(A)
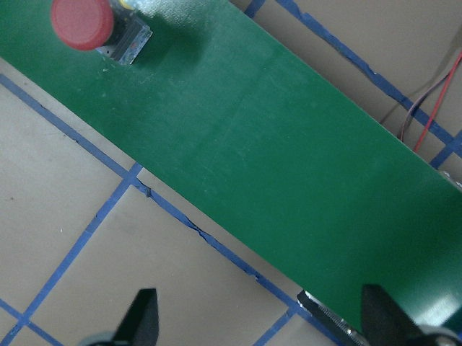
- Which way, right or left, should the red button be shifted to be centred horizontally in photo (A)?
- Right
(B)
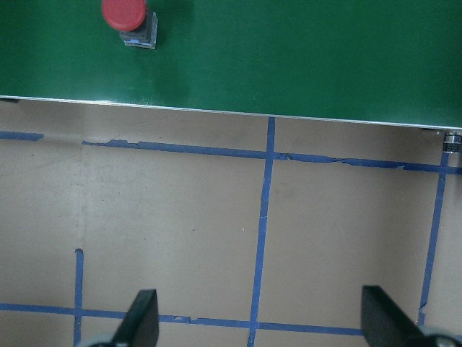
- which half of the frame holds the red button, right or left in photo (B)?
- Left
